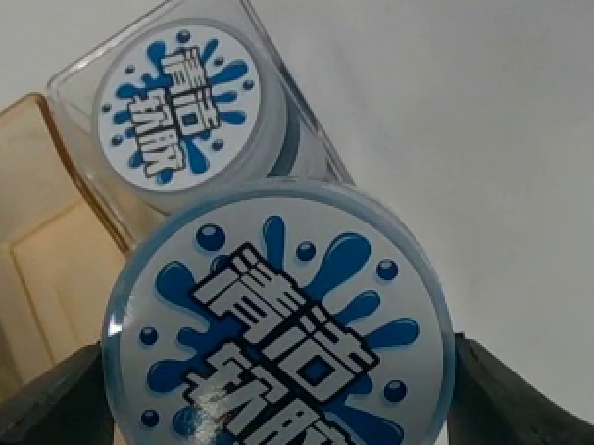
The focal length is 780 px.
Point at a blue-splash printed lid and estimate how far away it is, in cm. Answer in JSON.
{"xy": [277, 340], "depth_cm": 13.0}
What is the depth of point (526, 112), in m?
0.287
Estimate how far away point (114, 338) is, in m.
0.133
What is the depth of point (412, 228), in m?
0.290
